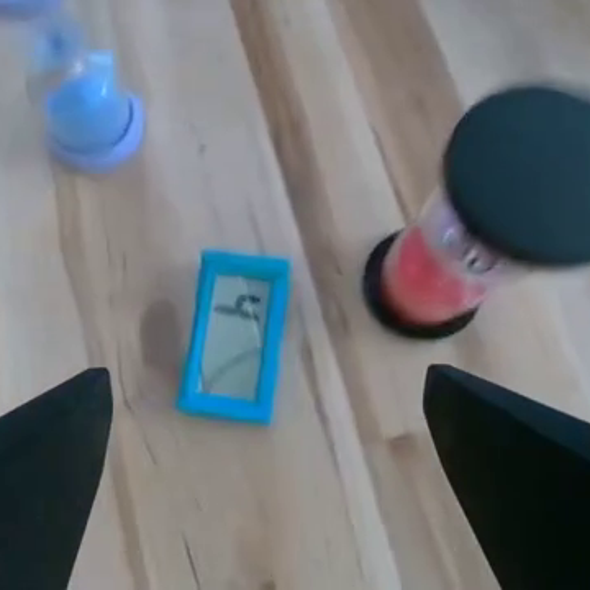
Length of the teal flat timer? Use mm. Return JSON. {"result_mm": 63}
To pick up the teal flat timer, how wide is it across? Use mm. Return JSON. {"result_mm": 34}
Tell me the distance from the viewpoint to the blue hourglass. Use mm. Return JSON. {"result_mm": 207}
